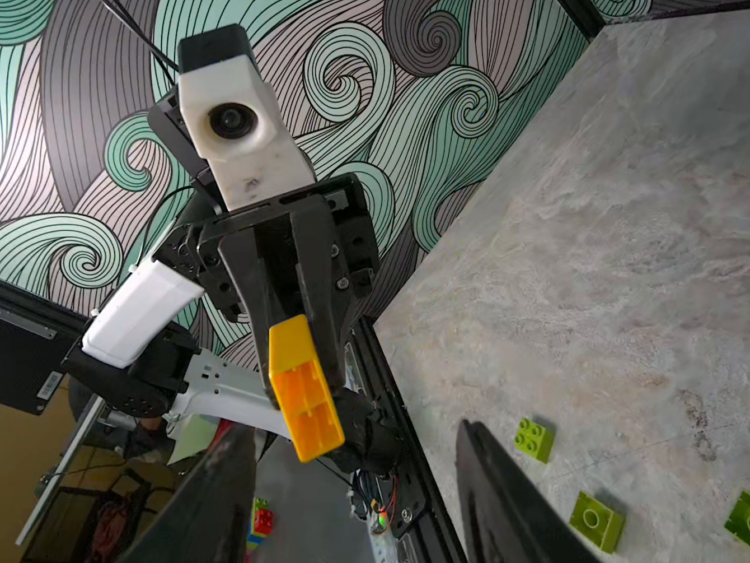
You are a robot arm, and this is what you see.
Along the gripper's pointing direction, would the lime green lego brick seen at column 596, row 520 lie beyond a 10 inches advance? Write 1 for yes and 0 for no.
Answer: 0
The gripper should point straight at the lime green lego brick seen at column 596, row 520. How far must it move in each in-plane direction?
Answer: The planar move that aligns the end effector with the lime green lego brick seen at column 596, row 520 is 8.8 inches to the right and 11.3 inches down.
How far do the fingertips need to slide left or right to match up with the yellow lego brick seen at column 301, row 390?
Answer: Measured sideways from the fingers, the position of the yellow lego brick seen at column 301, row 390 is 0.7 inches to the left.
How far away along the pointing direction is the yellow lego brick seen at column 301, row 390 from the gripper fingertips?
Answer: Along the gripper's pointing direction, the yellow lego brick seen at column 301, row 390 lies ahead of the fingertips by 1.2 inches.
